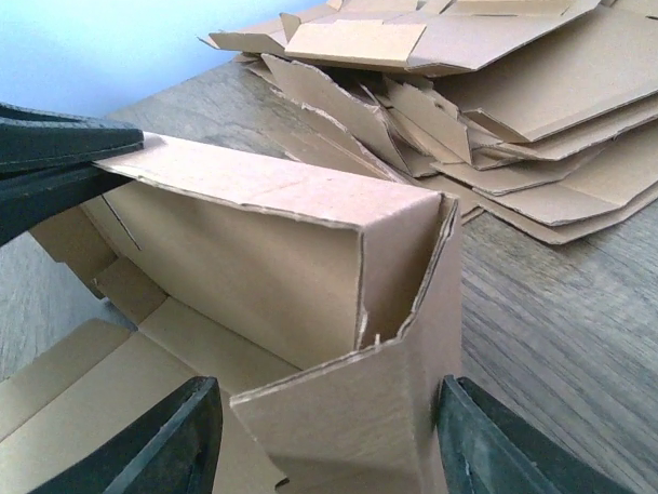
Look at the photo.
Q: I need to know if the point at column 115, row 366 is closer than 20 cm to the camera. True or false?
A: False
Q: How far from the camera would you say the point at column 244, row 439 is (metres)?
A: 0.195 m
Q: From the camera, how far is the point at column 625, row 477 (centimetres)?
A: 15.3 cm
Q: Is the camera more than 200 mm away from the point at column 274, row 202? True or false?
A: False
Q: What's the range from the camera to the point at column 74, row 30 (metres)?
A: 0.550 m
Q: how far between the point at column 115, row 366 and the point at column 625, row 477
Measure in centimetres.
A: 25.0 cm
